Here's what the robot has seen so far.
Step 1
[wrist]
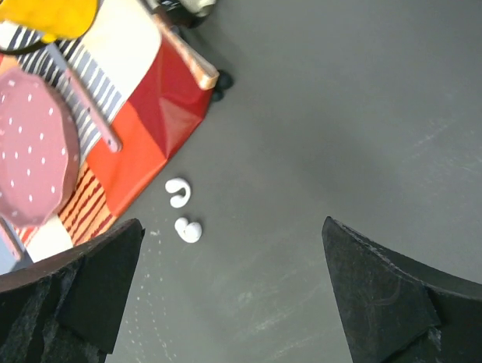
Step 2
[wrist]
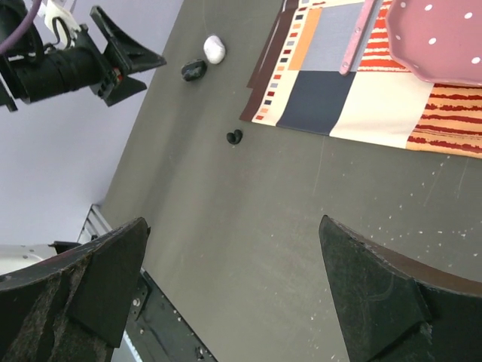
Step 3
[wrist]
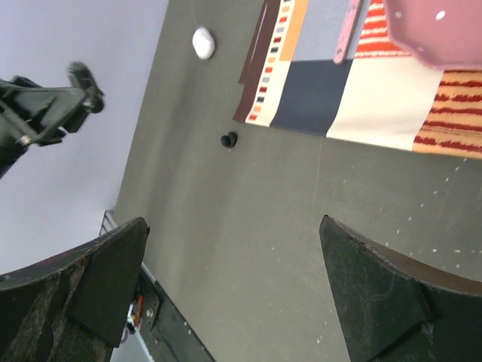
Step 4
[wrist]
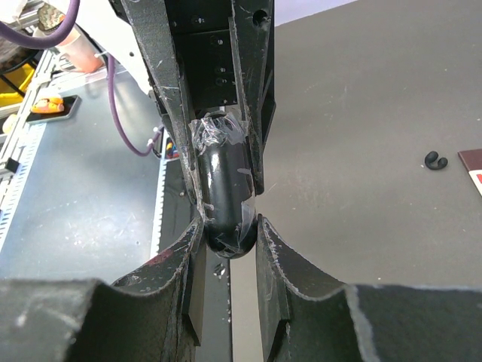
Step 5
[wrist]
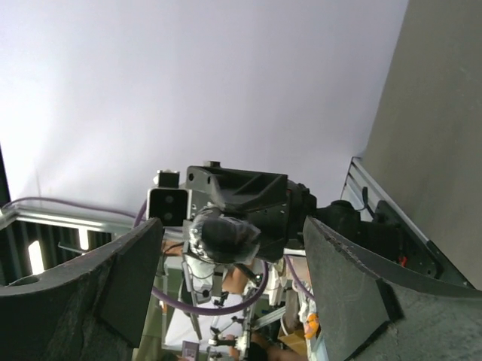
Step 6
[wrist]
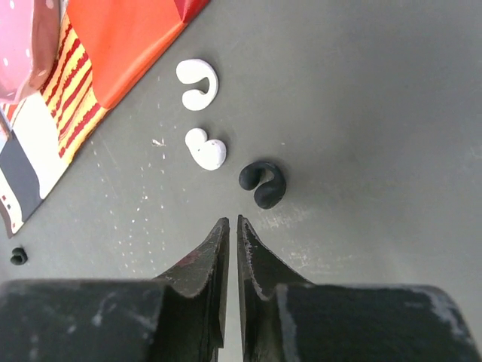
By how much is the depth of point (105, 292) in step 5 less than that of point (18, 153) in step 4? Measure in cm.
62.2 centimetres.
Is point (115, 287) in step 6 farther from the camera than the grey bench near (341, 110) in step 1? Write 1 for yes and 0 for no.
0
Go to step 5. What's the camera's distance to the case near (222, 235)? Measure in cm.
15.3 centimetres.
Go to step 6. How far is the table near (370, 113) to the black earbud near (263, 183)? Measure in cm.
6.6 centimetres.
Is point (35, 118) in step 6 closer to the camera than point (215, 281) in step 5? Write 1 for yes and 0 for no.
1
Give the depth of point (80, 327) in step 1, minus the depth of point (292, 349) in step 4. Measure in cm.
2.7 centimetres.
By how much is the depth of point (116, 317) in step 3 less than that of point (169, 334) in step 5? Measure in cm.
346.6 centimetres.
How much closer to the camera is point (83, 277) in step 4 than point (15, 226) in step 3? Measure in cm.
22.6 centimetres.
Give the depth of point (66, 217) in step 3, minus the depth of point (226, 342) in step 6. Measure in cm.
54.9 centimetres.
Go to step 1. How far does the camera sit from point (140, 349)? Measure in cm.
34.3 centimetres.
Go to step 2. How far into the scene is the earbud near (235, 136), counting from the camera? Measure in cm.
48.4 centimetres.
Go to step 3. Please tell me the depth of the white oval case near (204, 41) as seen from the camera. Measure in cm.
51.6 centimetres.
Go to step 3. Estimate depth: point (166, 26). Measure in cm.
70.0 centimetres.
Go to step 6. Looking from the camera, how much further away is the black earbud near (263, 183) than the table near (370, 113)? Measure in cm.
3.9 centimetres.
